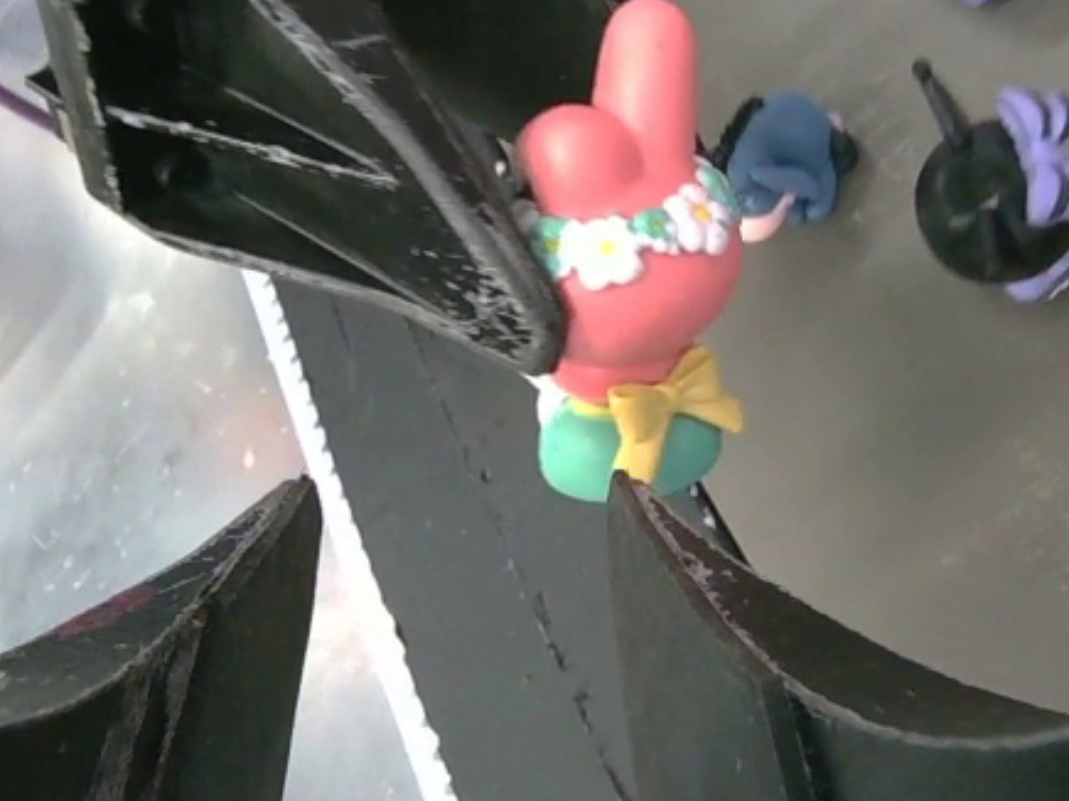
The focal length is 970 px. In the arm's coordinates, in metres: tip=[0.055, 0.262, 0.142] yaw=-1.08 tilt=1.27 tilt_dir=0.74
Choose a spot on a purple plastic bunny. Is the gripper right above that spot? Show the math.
Purple plastic bunny: at (1067, 197)
Spot straight below the gripper: (785, 571)
Error right in the picture ≈ 0.081 m
Error up in the picture ≈ 0.061 m
Picture right, in the arm's axes = (cos(yaw), sin(yaw)) = (cos(-1.08), sin(-1.08)) = (0.471, -0.882)
Picture up, in the arm's axes = (-sin(yaw), cos(yaw)) = (0.882, 0.471)
Move = error right · picture right + error up · picture up = 0.081 · (0.471, -0.882) + 0.061 · (0.882, 0.471) = (0.092, -0.043) m
Goal = tip + move = (0.055, 0.262) + (0.092, -0.043) = (0.147, 0.219) m
Distance to move = √(0.092² + (-0.043)²) = 0.102 m
Lined up (within 0.02 m)? 0.102 ≥ 0.02, so no
